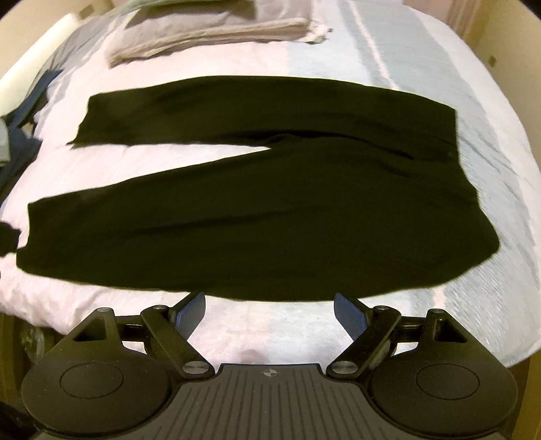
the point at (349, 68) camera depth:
523 millimeters
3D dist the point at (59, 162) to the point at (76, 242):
278 millimeters
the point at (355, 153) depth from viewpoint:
403 millimeters
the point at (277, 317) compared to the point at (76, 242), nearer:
the point at (277, 317)
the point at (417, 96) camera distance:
458 millimeters
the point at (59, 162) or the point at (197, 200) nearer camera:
the point at (197, 200)
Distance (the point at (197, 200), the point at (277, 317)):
226 millimeters
